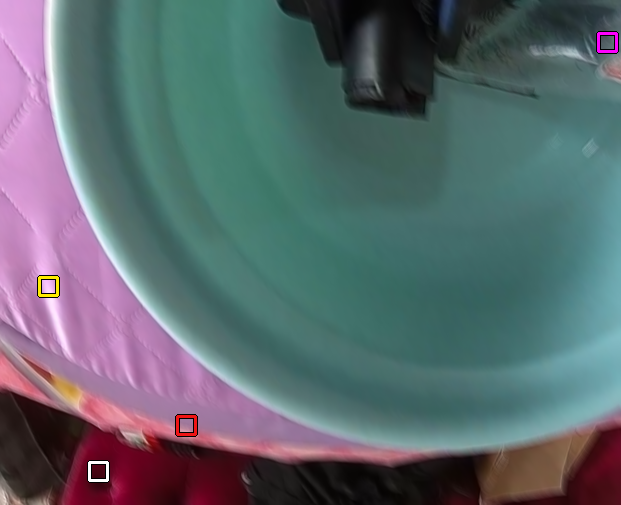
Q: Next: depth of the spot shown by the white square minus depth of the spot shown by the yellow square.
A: ~58.5 cm
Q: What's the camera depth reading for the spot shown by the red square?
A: ~27.6 cm
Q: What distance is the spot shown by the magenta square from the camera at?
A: ~9.3 cm
